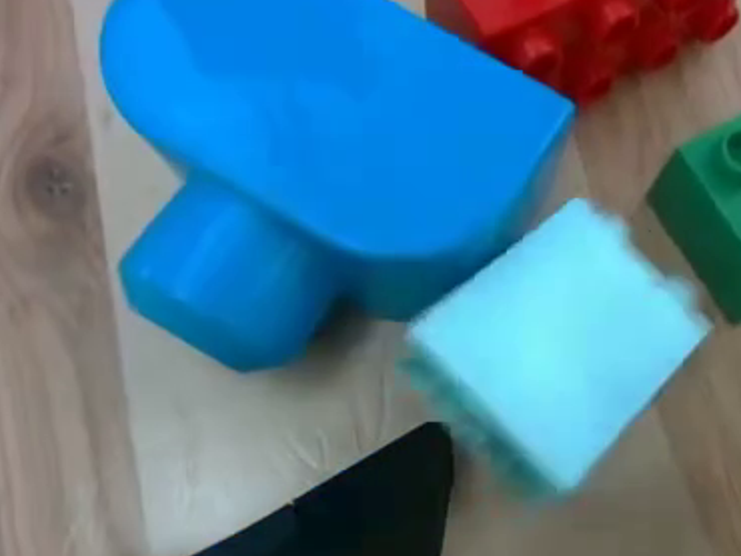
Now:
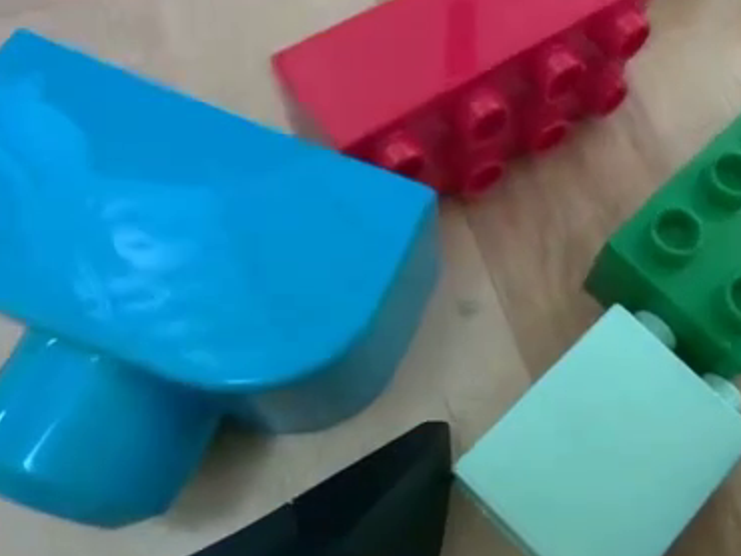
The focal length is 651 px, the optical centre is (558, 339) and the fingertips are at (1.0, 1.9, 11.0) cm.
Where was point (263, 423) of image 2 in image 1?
[382, 302]
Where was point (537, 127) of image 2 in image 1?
[654, 44]
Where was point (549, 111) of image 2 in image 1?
[668, 28]
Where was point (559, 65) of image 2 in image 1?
out of view
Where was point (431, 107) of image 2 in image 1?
[570, 6]
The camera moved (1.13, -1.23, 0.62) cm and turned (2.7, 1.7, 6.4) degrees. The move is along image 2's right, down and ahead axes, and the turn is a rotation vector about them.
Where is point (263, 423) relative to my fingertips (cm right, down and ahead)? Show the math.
In image 1: (382, 302)
Lens distortion: small
Without the rotation = (382, 302) rotated by (-2.7, -1.7, -6.4) degrees = (360, 354)
Parallax in x = 360 − 263 = 97 px
Pixels from centre = 360 − 558 = -198 px
Depth = (focal length × move right − pixels from centre × move ahead) / parallax = (651 × 1.13 − (-198) × 0.62) / 97 = (735.63 − (-122.76)) / 97 = 858.39 / 97 = 8.8 cm
Right of the camera = (x − centre x) × depth / focal length = (263 − 558) × 8.8 / 651 = -4.0 cm
Down from the camera = (y − centre y) × depth / focal length = (423 − 339) × 8.8 / 651 = 1.1 cm
Offset = (right, down, depth) − fingertips = (-4.0, 1.1, 8.8) − (1.0, 1.9, 11.0) = (-5.0, -0.8, -2.2) cm
Would closing now pinch that exact spot? no
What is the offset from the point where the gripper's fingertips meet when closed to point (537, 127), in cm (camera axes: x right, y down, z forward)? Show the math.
In image 1: (654, 44)
Lens distortion: small
Without the rotation = (654, 44) rotated by (-2.7, -1.7, -6.4) degrees = (602, 74)
Parallax in x = 602 − 537 = 65 px
Pixels from centre = 602 − 558 = 44 px
Depth = (focal length × move right − pixels from centre × move ahead) / parallax = (651 × 1.13 − 44 × 0.62) / 65 = (735.63 − 27.28) / 65 = 708.35 / 65 = 10.9 cm
Right of the camera = (x − centre x) × depth / focal length = (537 − 558) × 10.9 / 651 = -0.4 cm
Down from the camera = (y − centre y) × depth / focal length = (127 − 339) × 10.9 / 651 = -3.5 cm
Offset = (right, down, depth) − fingertips = (-0.4, -3.5, 10.9) − (1.0, 1.9, 11.0) = (-1.4, -5.4, -0.1) cm
Would closing now pinch that exact spot? no
